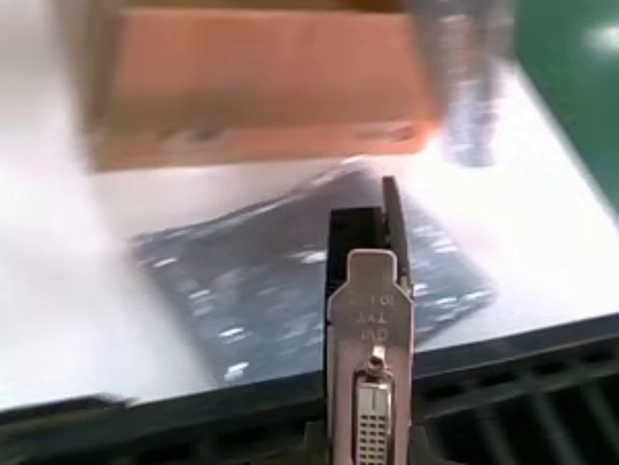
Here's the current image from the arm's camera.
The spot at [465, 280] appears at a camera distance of 66.0 centimetres.
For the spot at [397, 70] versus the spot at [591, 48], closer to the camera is the spot at [397, 70].
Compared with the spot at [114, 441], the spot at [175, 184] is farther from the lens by 28.5 centimetres.
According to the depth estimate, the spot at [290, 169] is 69.6 centimetres from the camera.
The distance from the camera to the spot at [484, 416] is 45.7 centimetres.
